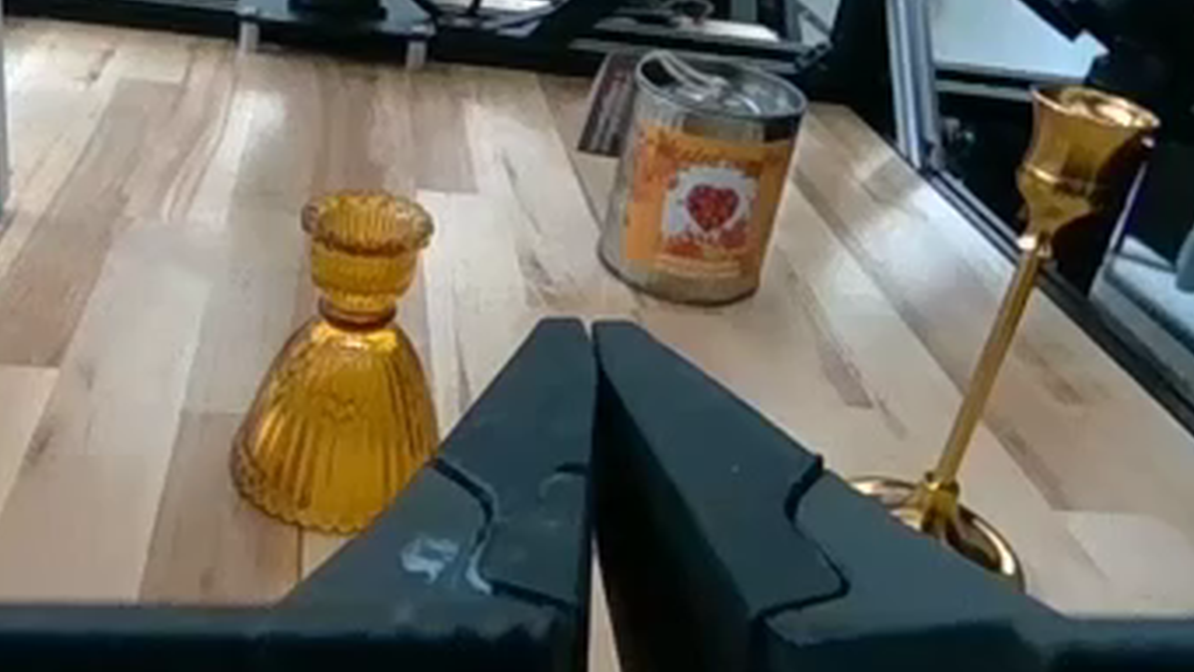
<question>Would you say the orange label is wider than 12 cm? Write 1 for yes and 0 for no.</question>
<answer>0</answer>
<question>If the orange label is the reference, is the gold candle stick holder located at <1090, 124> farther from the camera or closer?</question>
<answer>closer</answer>
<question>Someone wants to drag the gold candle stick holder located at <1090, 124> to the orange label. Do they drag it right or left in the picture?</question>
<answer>left</answer>
